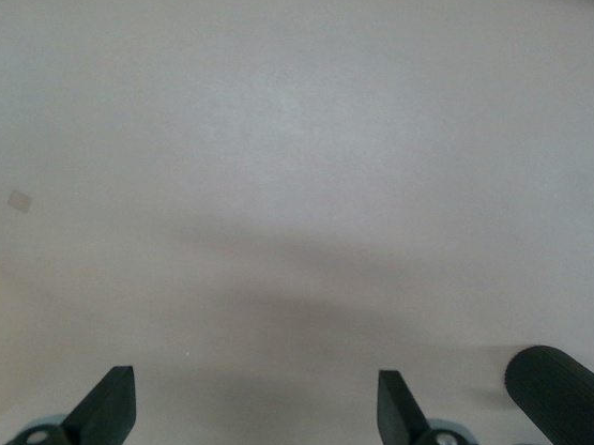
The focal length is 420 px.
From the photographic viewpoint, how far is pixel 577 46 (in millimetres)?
510

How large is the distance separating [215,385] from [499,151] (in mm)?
483

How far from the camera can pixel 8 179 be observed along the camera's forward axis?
53.1 cm

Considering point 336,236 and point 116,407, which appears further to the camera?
point 336,236

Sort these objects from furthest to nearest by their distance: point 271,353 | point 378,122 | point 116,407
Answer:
point 271,353, point 378,122, point 116,407

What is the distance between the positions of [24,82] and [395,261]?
0.529m

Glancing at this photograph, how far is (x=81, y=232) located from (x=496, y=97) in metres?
0.557

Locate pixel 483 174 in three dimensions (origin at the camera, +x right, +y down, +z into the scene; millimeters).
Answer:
(235, -60, 528)

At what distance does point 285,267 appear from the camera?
1.779 ft

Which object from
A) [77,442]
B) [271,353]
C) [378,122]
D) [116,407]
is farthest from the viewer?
[271,353]

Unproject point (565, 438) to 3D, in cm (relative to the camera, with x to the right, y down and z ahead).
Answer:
(28.0, 22.5, 43.2)

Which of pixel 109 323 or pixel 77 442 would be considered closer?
pixel 77 442

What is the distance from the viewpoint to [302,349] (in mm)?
555

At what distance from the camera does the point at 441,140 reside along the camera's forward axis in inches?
20.60

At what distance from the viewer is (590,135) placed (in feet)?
1.713

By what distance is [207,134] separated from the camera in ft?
1.717

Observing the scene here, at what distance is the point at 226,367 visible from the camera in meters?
0.558

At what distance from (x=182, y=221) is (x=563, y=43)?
0.522 m

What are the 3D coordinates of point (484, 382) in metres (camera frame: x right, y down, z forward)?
(0.253, 0.216, 0.559)

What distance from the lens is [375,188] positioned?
0.530 meters

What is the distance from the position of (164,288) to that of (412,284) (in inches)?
12.91

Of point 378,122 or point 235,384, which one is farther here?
point 235,384

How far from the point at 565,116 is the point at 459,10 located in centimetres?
18.6
